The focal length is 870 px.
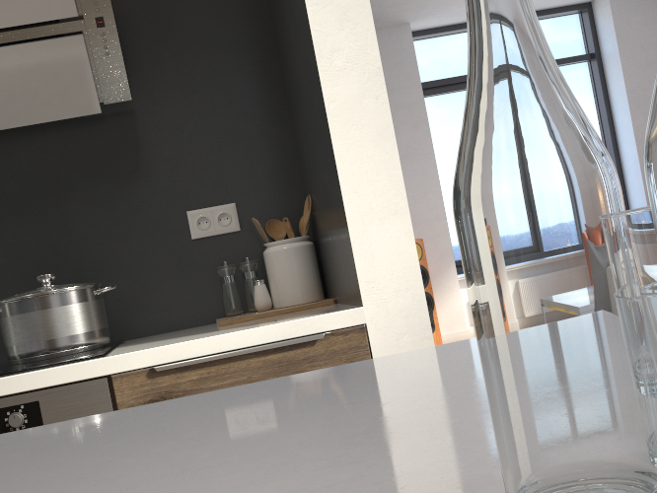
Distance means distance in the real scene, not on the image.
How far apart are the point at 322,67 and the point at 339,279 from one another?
1.82 feet

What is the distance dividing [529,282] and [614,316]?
33 mm

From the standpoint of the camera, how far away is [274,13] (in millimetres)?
2543

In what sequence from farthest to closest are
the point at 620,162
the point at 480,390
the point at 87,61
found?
1. the point at 620,162
2. the point at 87,61
3. the point at 480,390

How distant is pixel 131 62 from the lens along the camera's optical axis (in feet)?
8.44

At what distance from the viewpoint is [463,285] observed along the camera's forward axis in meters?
8.40

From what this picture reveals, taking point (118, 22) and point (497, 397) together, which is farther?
point (118, 22)

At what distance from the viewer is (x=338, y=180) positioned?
2047 mm

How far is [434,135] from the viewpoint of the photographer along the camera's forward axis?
8.75 metres

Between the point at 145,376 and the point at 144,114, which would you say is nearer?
the point at 145,376

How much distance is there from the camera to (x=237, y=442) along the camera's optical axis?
0.65m

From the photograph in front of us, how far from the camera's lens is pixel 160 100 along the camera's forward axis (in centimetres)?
258

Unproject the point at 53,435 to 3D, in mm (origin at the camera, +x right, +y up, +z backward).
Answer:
(-275, -189, -856)

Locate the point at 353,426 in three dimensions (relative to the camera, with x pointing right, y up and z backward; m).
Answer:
(0.02, -0.13, -0.63)

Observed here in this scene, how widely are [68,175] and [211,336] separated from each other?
846mm

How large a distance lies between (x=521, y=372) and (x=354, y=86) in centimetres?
178

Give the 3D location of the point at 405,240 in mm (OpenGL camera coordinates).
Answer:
(180, 14, -2060)

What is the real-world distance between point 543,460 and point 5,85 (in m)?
2.31

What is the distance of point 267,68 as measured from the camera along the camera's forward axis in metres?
2.64

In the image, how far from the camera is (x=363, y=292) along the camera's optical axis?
2039 mm

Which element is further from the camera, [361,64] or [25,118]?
[25,118]

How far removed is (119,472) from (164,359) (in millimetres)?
1375

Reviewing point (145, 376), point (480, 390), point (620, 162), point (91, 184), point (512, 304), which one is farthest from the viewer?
point (620, 162)
